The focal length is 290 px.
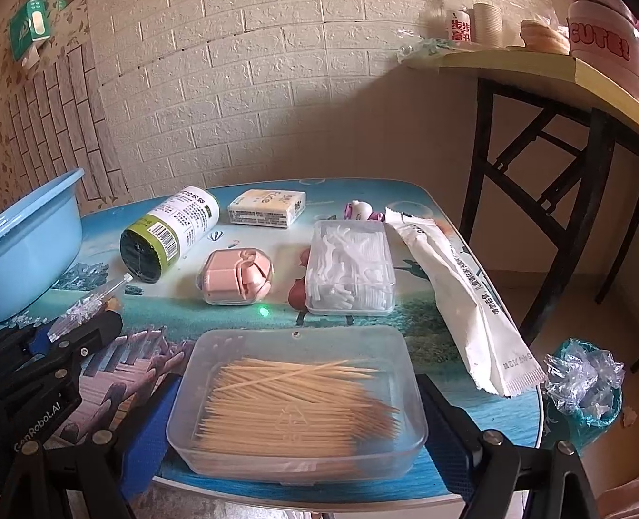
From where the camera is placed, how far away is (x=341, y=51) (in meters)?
0.594

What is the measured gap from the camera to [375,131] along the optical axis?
71.6cm

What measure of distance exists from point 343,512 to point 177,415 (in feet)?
0.251

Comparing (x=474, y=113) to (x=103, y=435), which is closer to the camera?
(x=103, y=435)

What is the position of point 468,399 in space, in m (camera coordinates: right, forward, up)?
(0.075, 0.117, -0.066)

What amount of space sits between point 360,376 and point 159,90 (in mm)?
889

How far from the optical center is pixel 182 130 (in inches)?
28.33

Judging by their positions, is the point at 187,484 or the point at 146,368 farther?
the point at 146,368

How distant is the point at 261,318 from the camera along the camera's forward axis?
0.561 feet

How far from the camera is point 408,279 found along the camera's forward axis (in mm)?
197

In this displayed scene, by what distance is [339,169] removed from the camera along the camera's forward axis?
2.581ft

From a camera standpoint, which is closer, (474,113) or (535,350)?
(474,113)

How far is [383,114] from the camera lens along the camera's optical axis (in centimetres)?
68.7

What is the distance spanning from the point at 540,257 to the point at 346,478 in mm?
1179

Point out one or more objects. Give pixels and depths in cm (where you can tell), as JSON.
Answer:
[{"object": "tissue pack", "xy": [267, 208], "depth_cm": 25.8}, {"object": "long white sachet", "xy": [462, 295], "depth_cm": 15.0}, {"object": "white label", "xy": [167, 239], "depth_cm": 19.8}, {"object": "pink case", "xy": [236, 277], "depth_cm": 16.9}, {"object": "clear floss-pick box", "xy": [351, 267]}, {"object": "folding table", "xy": [534, 72]}]

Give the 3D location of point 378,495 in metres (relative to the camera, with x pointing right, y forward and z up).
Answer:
(0.025, 0.085, -0.091)

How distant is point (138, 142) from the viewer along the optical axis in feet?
2.396

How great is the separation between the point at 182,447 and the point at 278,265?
0.502 ft
